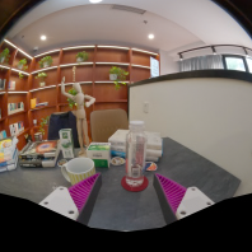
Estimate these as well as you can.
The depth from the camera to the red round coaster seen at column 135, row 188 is 11.2 inches.
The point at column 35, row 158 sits 13.7 inches from the camera.
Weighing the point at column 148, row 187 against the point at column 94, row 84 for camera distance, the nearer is the point at column 148, row 187.
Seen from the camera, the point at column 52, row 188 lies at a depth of 9.7 inches.
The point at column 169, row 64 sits 95.7 inches from the camera.
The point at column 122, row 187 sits 11.7 inches from the camera.
